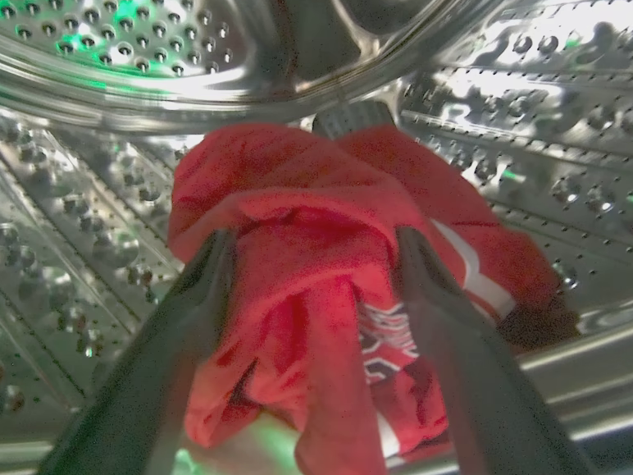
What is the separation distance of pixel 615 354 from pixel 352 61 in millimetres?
293

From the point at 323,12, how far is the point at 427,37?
87mm

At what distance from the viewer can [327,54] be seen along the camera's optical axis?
12.99 inches

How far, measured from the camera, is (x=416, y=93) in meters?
0.327

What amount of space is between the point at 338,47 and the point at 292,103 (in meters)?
0.061

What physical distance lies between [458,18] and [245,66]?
0.567ft

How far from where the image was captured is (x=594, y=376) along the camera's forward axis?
11.6 cm

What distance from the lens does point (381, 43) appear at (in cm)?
32.5

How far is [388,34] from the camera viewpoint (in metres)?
0.320

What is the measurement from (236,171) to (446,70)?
25.0 centimetres

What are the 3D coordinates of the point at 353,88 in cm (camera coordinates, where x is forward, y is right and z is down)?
(34.6, 3.2, -13.1)

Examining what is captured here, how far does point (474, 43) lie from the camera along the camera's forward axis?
0.298 metres

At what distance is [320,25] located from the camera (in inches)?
12.18

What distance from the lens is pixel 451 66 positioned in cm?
31.0

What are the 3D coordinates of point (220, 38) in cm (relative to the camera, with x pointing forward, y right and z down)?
(29.7, -7.2, -15.1)

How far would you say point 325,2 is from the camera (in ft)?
0.966

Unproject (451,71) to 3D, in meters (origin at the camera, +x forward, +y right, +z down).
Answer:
(0.310, 0.106, -0.131)
